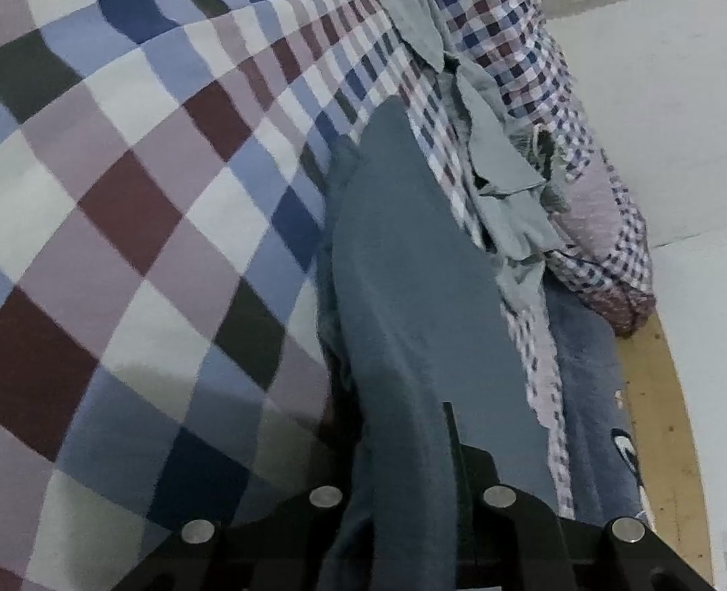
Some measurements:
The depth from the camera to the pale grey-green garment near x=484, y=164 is 0.518 m.
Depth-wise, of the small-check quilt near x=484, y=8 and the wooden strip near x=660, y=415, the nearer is the small-check quilt.
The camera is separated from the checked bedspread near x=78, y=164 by 0.080 m.
